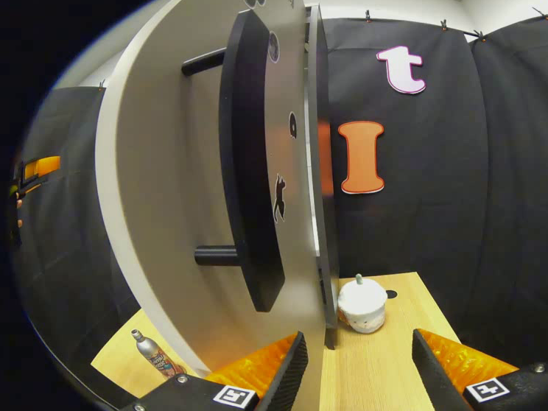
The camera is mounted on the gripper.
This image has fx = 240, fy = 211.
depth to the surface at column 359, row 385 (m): 0.351
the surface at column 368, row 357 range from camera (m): 0.431
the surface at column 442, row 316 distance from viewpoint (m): 0.478
